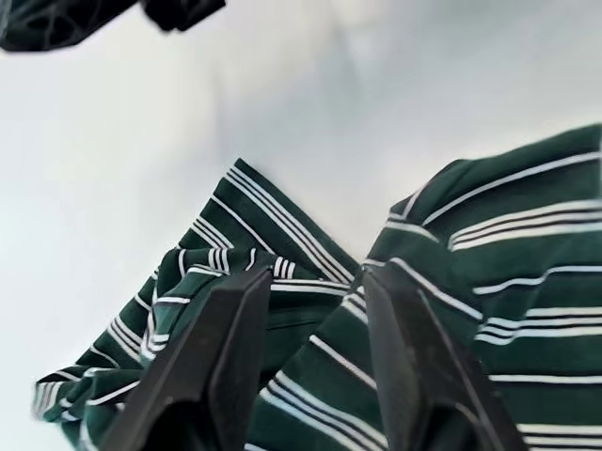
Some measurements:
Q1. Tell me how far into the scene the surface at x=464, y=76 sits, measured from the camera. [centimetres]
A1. The surface at x=464, y=76 sits about 15.6 centimeters away.

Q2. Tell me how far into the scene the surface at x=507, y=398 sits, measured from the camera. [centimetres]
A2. The surface at x=507, y=398 sits about 10.7 centimeters away.

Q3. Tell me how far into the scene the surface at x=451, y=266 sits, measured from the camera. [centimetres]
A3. The surface at x=451, y=266 sits about 11.7 centimeters away.

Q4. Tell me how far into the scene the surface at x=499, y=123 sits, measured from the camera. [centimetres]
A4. The surface at x=499, y=123 sits about 14.2 centimeters away.

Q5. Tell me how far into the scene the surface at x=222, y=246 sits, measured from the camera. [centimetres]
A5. The surface at x=222, y=246 sits about 17.3 centimeters away.

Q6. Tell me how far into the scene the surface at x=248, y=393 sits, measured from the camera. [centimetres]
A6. The surface at x=248, y=393 sits about 7.2 centimeters away.

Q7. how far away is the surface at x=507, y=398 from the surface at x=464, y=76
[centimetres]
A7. About 15.8 centimeters.

